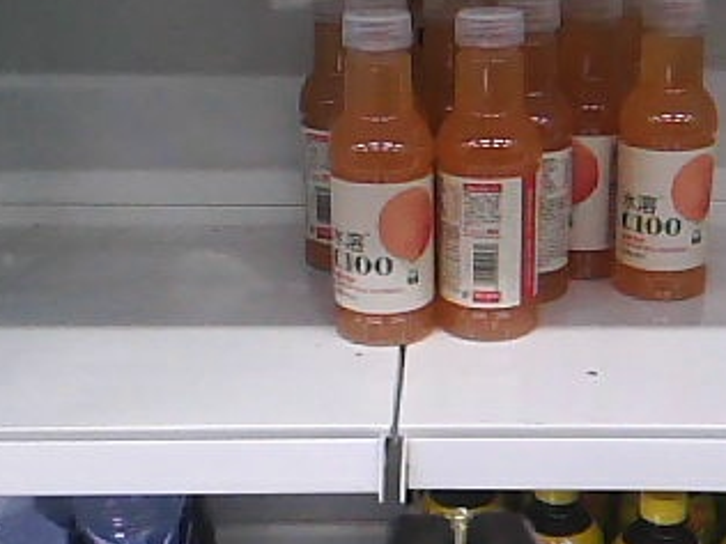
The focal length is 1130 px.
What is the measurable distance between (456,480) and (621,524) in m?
0.176

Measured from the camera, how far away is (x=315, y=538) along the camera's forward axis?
1017 mm

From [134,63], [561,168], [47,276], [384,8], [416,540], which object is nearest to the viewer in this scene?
[416,540]

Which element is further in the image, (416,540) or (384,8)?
(384,8)

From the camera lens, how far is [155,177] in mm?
923

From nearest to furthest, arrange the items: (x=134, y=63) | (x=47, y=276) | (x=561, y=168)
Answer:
(x=561, y=168), (x=47, y=276), (x=134, y=63)

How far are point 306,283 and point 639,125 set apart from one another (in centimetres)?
25.2

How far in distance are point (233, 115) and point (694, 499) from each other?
0.455 meters

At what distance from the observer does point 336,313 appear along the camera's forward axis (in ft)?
2.468

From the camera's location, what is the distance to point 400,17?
2.134ft

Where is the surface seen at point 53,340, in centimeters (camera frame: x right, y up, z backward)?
(-19.0, -4.3, -72.2)

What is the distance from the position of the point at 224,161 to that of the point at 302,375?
0.297 metres

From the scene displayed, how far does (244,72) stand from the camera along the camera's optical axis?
2.923 ft

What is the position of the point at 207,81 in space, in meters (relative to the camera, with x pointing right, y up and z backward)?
(-0.118, 0.146, -0.896)

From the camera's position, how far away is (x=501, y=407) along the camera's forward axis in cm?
62.2

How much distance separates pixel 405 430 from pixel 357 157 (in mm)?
165

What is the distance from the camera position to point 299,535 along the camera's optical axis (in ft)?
3.351

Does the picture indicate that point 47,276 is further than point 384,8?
Yes

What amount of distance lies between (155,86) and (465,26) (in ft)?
1.081

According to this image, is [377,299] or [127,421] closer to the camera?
[127,421]

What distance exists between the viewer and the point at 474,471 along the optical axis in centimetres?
59.8

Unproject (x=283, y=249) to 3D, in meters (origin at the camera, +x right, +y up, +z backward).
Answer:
(-0.060, 0.017, -0.868)

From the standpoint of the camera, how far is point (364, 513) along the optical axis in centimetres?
102.7
